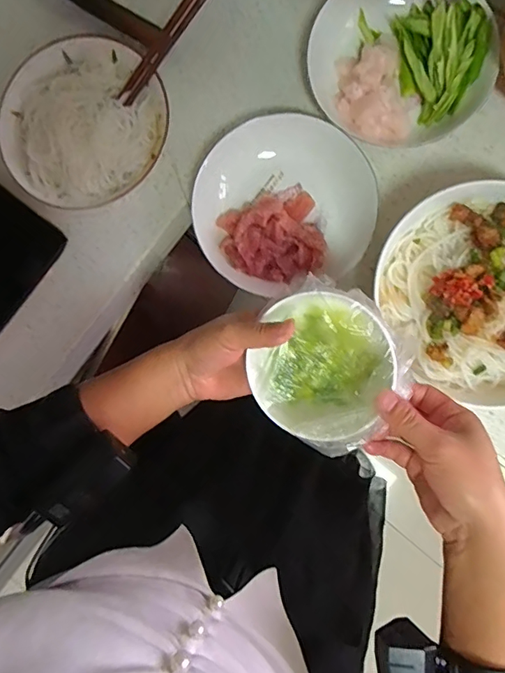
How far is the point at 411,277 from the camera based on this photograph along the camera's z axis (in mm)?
436

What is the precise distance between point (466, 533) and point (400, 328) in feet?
0.650

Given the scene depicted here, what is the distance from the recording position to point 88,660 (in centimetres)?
20.5

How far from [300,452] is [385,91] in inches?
17.66

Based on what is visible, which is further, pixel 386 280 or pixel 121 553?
pixel 386 280

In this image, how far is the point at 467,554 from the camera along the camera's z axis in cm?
29.5

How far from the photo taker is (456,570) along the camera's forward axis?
299 mm

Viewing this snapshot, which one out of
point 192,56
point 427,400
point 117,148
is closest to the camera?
point 427,400

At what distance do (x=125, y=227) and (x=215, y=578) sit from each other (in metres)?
0.371

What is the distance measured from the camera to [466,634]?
0.291m

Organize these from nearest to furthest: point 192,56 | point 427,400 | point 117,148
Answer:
1. point 427,400
2. point 117,148
3. point 192,56

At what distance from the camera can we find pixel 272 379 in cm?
35.4

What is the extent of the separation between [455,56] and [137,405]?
1.424 ft

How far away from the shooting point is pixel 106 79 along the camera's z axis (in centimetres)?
49.7

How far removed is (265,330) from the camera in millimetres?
335

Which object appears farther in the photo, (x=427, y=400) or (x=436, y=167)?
(x=436, y=167)

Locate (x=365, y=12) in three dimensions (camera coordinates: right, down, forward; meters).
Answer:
(0.116, -0.333, 0.487)

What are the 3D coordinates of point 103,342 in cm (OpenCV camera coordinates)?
(-18.5, 0.7, 59.7)

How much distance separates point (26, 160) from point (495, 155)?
0.480m

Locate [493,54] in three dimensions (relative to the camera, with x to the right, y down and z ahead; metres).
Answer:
(0.230, -0.269, 0.449)

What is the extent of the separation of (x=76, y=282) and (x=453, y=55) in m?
0.449

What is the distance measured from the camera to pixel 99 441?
0.334 m
